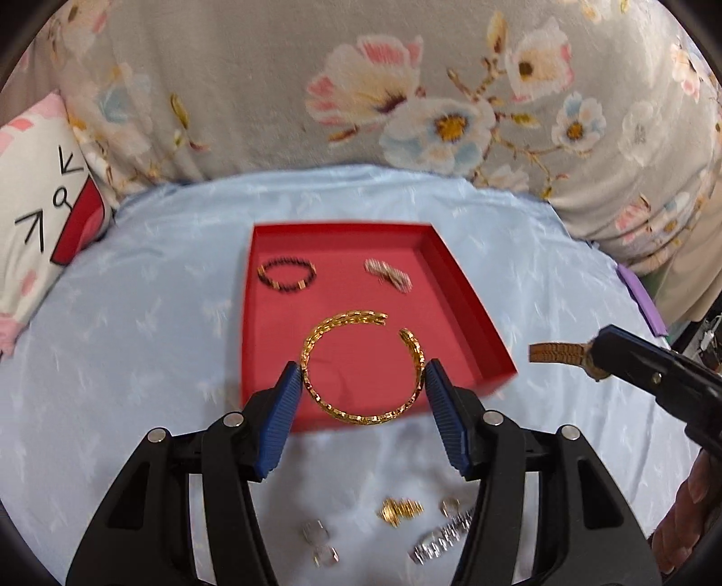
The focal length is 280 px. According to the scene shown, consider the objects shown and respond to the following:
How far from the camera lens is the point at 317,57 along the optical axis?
298mm

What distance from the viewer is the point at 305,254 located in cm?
36.3

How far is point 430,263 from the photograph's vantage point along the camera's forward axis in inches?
15.14

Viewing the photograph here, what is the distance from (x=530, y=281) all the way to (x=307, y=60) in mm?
498

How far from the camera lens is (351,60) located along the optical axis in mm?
309

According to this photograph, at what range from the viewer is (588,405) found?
257 mm

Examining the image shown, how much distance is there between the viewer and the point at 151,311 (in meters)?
0.260

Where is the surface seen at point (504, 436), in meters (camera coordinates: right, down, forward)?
(0.041, 0.041, 0.064)

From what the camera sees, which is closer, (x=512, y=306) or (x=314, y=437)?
(x=314, y=437)

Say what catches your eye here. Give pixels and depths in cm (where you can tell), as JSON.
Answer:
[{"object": "red tray", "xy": [469, 316], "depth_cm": 30.0}, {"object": "beaded bracelet", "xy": [287, 274]}, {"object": "gold bangle", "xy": [363, 368]}, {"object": "blue bedsheet", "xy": [136, 361], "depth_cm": 21.5}]

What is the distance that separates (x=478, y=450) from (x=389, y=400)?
0.629ft

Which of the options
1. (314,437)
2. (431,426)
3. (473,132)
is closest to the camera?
(314,437)

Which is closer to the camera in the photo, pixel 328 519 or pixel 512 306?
pixel 328 519

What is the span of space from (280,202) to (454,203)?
31.0cm

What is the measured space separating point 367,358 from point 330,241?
167 millimetres

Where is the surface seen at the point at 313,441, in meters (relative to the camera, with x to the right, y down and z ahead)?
(-0.040, 0.126, 0.208)

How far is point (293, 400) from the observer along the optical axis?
103 millimetres

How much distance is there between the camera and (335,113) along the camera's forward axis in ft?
1.281
